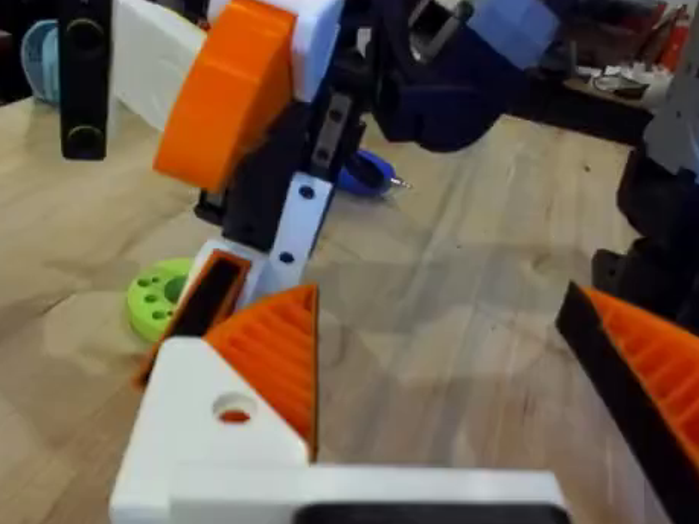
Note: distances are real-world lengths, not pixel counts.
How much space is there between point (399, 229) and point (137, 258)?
0.251 meters

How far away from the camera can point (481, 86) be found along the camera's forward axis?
301mm

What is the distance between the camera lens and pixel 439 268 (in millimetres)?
508

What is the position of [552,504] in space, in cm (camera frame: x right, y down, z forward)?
(3.1, 3.7, 8.7)

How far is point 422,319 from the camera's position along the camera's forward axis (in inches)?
17.55

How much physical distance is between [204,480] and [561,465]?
0.319 m

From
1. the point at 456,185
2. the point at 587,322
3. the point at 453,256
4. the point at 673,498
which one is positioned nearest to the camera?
the point at 673,498

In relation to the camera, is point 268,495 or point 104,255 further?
point 104,255

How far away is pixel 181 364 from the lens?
0.116 m

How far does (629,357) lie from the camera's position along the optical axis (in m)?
0.135

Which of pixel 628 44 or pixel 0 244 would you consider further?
pixel 628 44

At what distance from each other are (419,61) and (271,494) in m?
0.249

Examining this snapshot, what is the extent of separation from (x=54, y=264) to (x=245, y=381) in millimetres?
371

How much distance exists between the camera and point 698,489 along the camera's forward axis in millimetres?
106

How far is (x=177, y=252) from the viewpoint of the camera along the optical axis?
460mm

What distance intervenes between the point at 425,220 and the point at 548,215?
15.3 cm

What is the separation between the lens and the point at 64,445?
297 mm

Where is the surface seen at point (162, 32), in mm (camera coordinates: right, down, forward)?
(-90, -110, 263)

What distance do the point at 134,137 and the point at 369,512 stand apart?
0.624 meters

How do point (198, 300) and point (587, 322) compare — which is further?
point (198, 300)

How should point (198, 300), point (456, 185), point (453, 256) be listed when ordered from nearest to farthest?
point (198, 300), point (453, 256), point (456, 185)

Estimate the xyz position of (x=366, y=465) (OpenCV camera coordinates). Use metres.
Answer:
(0.010, 0.119, 0.325)

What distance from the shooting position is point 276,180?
252 millimetres
